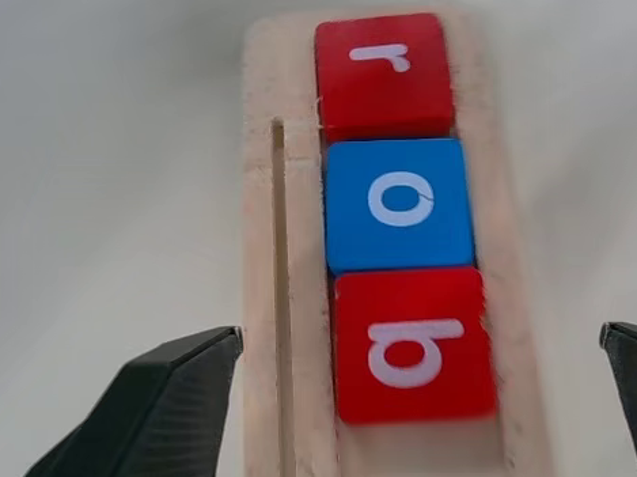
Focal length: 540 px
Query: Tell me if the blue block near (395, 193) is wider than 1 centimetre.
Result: yes
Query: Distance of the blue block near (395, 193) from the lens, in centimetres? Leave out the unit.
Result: 11.8
